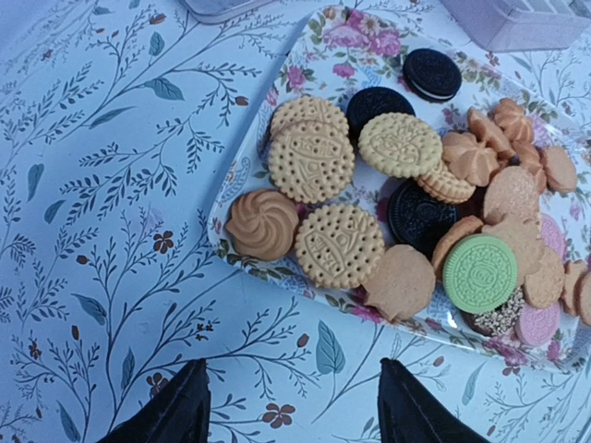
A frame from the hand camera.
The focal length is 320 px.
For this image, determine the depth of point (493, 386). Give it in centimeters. About 16.3 cm.
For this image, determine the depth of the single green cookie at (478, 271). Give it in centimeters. About 14.8 cm.
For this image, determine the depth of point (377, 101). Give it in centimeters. About 18.9 cm.
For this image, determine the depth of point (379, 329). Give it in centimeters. About 17.3 cm.
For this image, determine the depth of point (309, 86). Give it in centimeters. About 20.5 cm.
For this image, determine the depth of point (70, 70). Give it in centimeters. About 21.4 cm.
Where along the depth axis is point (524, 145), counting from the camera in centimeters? I'd estimate 18.1 cm.
